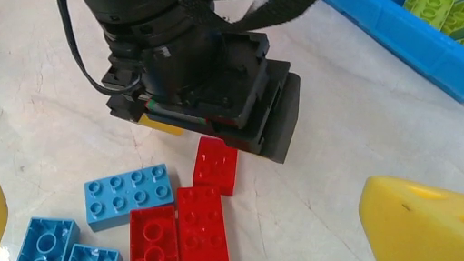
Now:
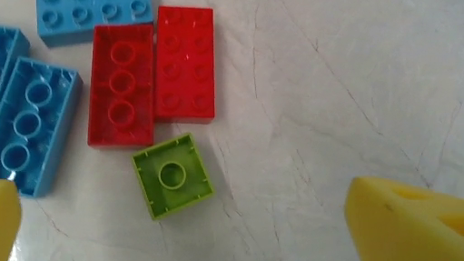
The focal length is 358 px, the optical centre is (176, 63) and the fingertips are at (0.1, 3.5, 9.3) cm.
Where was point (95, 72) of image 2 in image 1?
[133, 250]
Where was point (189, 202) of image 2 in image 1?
out of view
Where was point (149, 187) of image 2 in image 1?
out of view
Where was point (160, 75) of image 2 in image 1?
[183, 247]
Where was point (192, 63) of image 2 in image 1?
[207, 234]
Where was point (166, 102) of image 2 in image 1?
out of view
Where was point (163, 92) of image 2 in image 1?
out of view
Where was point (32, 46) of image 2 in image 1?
[81, 231]
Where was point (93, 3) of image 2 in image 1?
[127, 192]
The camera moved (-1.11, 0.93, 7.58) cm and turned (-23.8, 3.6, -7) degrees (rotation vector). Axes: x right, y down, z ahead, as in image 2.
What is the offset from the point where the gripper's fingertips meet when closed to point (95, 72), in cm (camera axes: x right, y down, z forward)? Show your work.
In image 1: (133, 250)
Lens distortion: small
With the camera's turn undone = (133, 250) rotated by (23.8, -3.6, 7) degrees = (104, 81)
Parallax in x = 104 − 95 = 9 px, too small to triangulate
Depth by eye ≈ 18.4 cm
Right of the camera = (x − centre x) × depth / focal length = (95 − 176) × 18.4 / 358 = -4.2 cm
Down from the camera = (y − centre y) × depth / focal length = (72 − 63) × 18.4 / 358 = 0.5 cm
Offset = (right, down, depth) − fingertips = (-4.2, 0.5, 18.4) − (0.1, 3.5, 9.3) = (-4.3, -3.0, 9.1) cm
Would the fingertips close on that exact spot? no
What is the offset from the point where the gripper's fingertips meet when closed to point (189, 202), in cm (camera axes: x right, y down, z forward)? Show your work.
In image 1: out of view, so can't triangulate
Depth by eye ≈ 16.4 cm
Right of the camera = (x − centre x) × depth / focal length = (189 − 176) × 16.4 / 358 = 0.6 cm
Down from the camera = (y − centre y) × depth / focal length = (202 − 63) × 16.4 / 358 = 6.4 cm
Offset = (right, down, depth) − fingertips = (0.6, 6.4, 16.4) − (0.1, 3.5, 9.3) = (0.5, 2.9, 7.1) cm
Would the fingertips close on that exact spot? no
